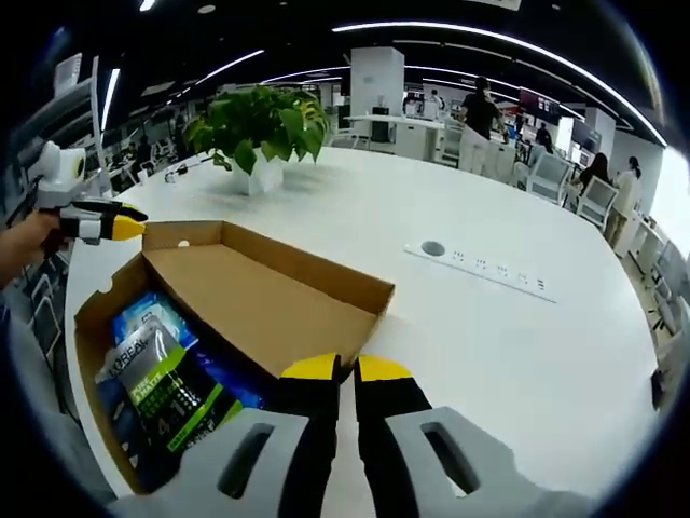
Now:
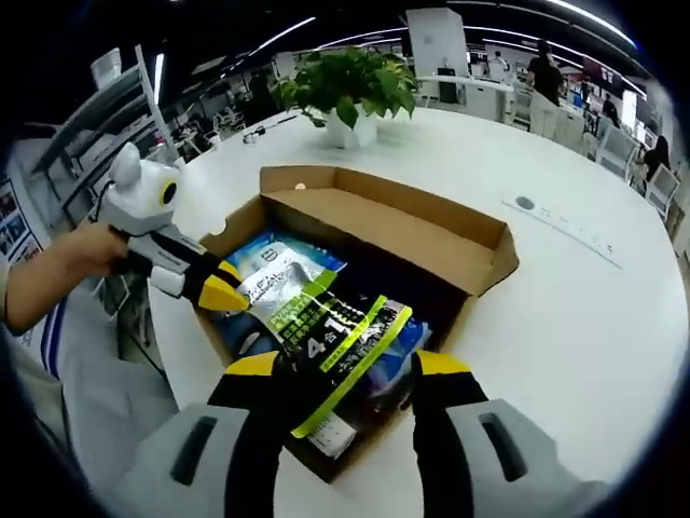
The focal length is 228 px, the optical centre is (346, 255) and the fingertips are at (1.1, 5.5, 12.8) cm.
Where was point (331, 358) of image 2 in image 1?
[175, 440]
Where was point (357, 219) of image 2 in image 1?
[226, 288]
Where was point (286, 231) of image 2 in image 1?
[164, 294]
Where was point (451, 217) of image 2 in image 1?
[332, 281]
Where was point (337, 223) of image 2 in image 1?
[189, 295]
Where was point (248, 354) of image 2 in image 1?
[118, 420]
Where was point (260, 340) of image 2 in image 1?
[125, 409]
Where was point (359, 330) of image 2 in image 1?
[199, 415]
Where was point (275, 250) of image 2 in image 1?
[153, 314]
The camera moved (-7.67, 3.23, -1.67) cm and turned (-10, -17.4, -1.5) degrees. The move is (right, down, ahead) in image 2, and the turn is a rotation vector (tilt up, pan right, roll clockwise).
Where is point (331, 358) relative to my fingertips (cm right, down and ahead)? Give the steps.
Match in image 1: (175, 440)
Lens distortion: too large to triangulate
Depth ≈ 14.8 cm
Right of the camera ≈ -1.0 cm
Down from the camera ≈ 7.3 cm
From the fingertips = (right, down, depth) − fingertips = (-1.0, 7.3, 14.8) − (1.1, 5.5, 12.8) = (-2.1, 1.8, 2.0) cm
Between the fingers? no
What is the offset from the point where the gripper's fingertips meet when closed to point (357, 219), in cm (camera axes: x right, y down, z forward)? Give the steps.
Match in image 1: (226, 288)
Lens distortion: too large to triangulate
Depth ≈ 24.8 cm
Right of the camera = (x − centre x) × depth / focal length = (357 − 346) × 24.8 / 228 = 1.2 cm
Down from the camera = (y − centre y) × depth / focal length = (219 − 255) × 24.8 / 228 = -3.9 cm
From the fingertips = (right, down, depth) − fingertips = (1.2, -3.9, 24.8) − (1.1, 5.5, 12.8) = (0.1, -9.4, 12.0) cm
Between the fingers? no
